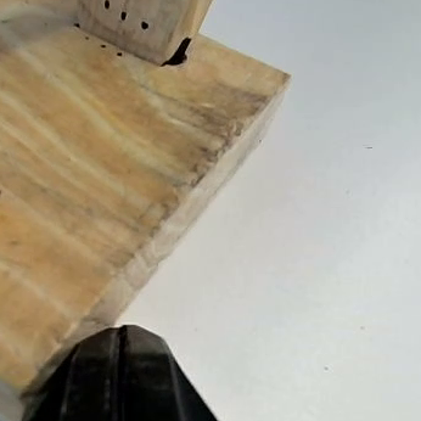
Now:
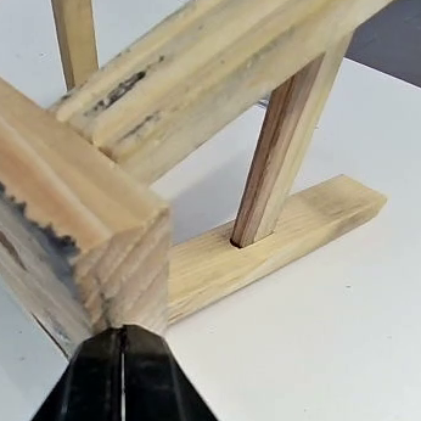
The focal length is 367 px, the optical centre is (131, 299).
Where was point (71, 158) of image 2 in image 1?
moved
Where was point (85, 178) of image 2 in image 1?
moved
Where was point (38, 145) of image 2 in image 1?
moved
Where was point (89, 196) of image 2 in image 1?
moved
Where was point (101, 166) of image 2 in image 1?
moved
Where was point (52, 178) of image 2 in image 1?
moved
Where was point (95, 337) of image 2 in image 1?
on the gripper
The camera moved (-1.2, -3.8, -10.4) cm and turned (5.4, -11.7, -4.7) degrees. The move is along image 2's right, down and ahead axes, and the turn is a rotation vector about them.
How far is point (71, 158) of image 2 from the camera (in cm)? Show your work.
In image 1: it moved, so can't triangulate
Estimated depth ~ 8.5 cm
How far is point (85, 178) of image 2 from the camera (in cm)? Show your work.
In image 1: it moved, so can't triangulate
Estimated depth ~ 8.1 cm
